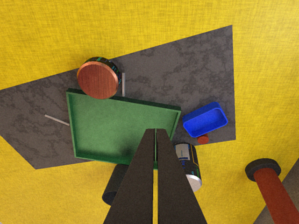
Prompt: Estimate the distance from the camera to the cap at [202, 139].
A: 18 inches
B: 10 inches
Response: A

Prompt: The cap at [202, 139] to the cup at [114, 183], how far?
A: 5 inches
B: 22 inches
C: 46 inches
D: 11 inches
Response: D

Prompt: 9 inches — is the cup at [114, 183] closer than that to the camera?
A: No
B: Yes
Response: A

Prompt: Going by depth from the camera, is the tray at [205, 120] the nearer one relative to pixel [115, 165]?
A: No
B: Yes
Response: B

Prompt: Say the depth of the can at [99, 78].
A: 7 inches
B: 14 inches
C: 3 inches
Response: B

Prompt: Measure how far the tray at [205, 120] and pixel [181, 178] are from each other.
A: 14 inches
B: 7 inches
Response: A

